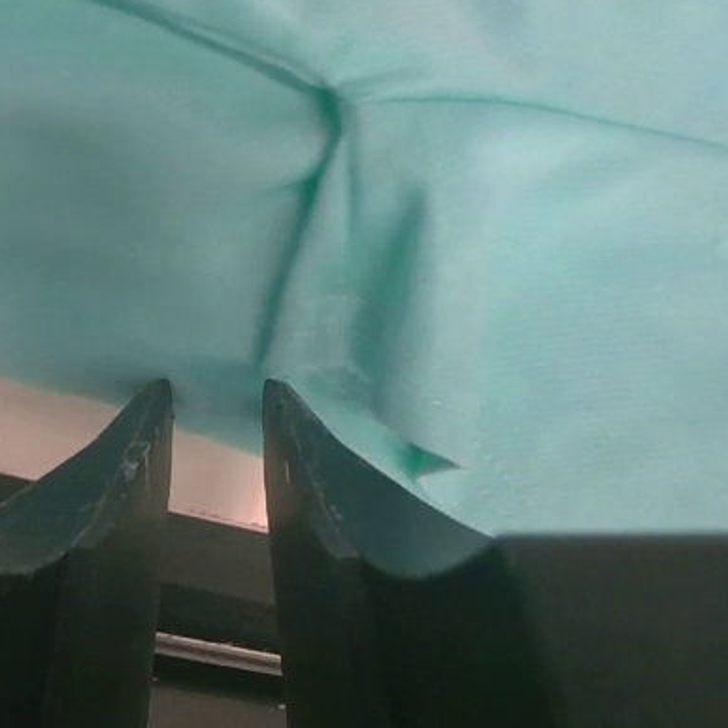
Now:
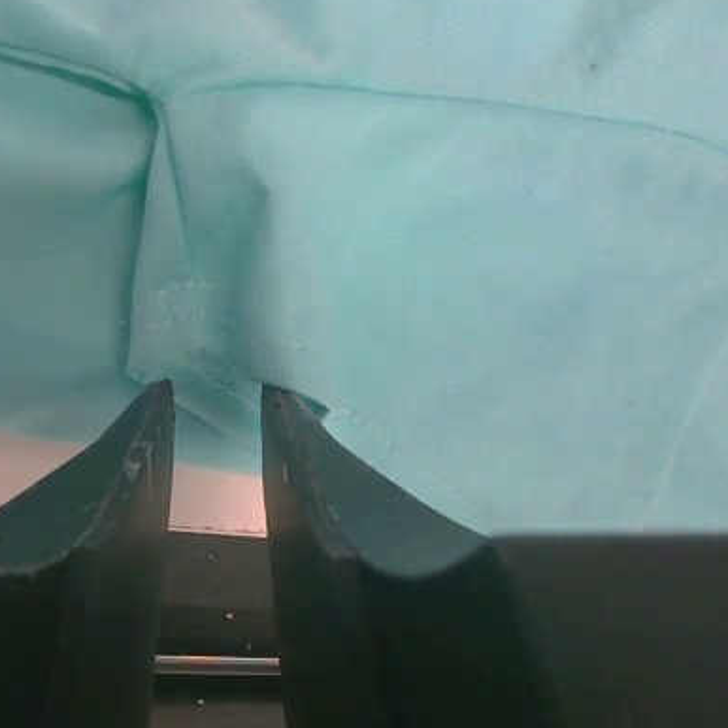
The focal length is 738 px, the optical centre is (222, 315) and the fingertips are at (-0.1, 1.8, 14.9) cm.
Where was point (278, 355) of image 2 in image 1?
[418, 382]
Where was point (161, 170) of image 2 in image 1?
[336, 176]
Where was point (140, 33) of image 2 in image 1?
[339, 26]
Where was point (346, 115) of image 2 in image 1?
[539, 139]
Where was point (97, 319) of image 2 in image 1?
[242, 316]
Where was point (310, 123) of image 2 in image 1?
[501, 144]
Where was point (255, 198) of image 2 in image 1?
[425, 217]
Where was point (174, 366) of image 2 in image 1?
[313, 376]
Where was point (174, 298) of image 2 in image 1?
[325, 309]
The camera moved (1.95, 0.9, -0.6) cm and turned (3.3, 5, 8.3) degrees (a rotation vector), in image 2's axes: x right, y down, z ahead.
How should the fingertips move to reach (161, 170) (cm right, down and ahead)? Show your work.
Same point in image 1: (336, 176)
Lens distortion: small
Corrected for the turn = (336, 176) rotated by (-3.3, -5, -8.3) degrees = (252, 210)
Shift in x = 252 − 161 = 91 px
Pixels from centre = 252 − 222 = 30 px
Depth = (focal length × move right − pixels from centre × move ahead) ÷ shift = (738 × 1.95 − 30 × (-0.6)) ÷ 91 = (1439.1 − (-18)) ÷ 91 = 1457.1 ÷ 91 = 16.0 cm
Right of the camera = (x − centre x) × depth ÷ focal length = (161 − 222) × 16.0 ÷ 738 = -1.3 cm
Down from the camera = (y − centre y) × depth ÷ focal length = (170 − 315) × 16.0 ÷ 738 = -3.1 cm
Offset = (right, down, depth) − fingertips = (-1.3, -3.1, 16.0) − (-0.1, 1.8, 14.9) = (-1.2, -4.9, 1.1) cm
Between the fingers? no
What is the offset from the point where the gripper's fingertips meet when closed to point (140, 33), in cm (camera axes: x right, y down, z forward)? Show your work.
Same point in image 1: (339, 26)
Lens distortion: small
Corrected for the turn = (339, 26) rotated by (-3.3, -5, -8.3) degrees = (234, 67)
Shift in x = 234 − 140 = 94 px
Pixels from centre = 234 − 222 = 12 px
Depth = (focal length × move right − pixels from centre × move ahead) ÷ shift = (738 × 1.95 − 12 × (-0.6)) ÷ 94 = (1439.1 − (-7.2)) ÷ 94 = 1446.3 ÷ 94 = 15.4 cm
Right of the camera = (x − centre x) × depth ÷ focal length = (140 − 222) × 15.4 ÷ 738 = -1.7 cm
Down from the camera = (y − centre y) × depth ÷ focal length = (33 − 315) × 15.4 ÷ 738 = -5.9 cm
Offset = (right, down, depth) − fingertips = (-1.7, -5.9, 15.4) − (-0.1, 1.8, 14.9) = (-1.6, -7.7, 0.5) cm
Between the fingers? no
